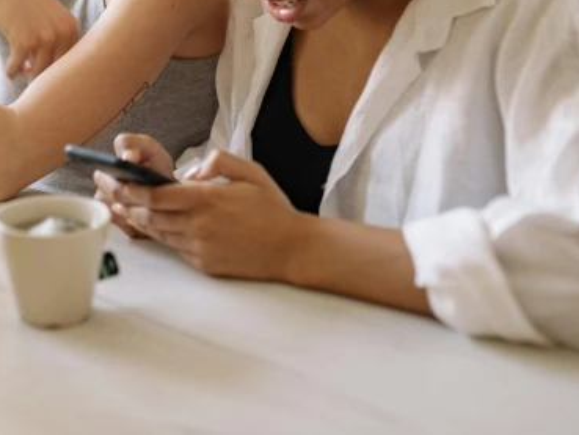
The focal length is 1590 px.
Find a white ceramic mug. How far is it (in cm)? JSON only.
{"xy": [52, 258], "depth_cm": 116.0}
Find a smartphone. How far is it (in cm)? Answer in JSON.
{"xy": [115, 167], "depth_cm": 123.3}
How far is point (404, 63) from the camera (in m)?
1.359
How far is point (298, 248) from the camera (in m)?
1.249
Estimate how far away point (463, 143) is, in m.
1.297
